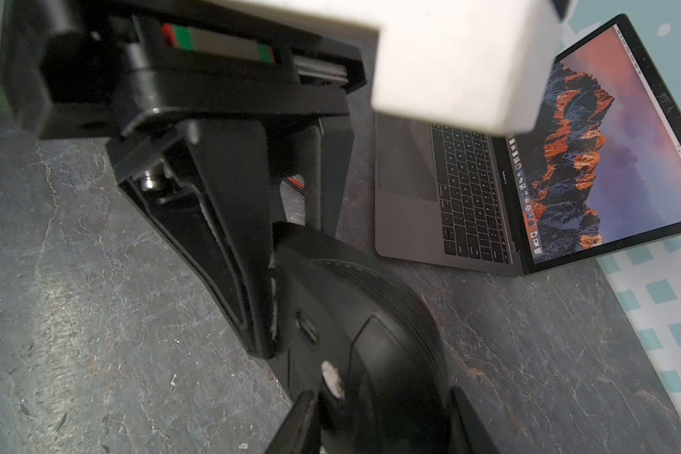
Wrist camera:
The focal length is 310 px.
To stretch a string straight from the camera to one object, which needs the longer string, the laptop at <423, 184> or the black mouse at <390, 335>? the laptop
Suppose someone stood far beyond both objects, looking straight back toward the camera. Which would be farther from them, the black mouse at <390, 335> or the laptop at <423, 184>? the black mouse
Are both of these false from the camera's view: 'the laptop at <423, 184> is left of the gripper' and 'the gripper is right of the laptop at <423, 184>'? yes
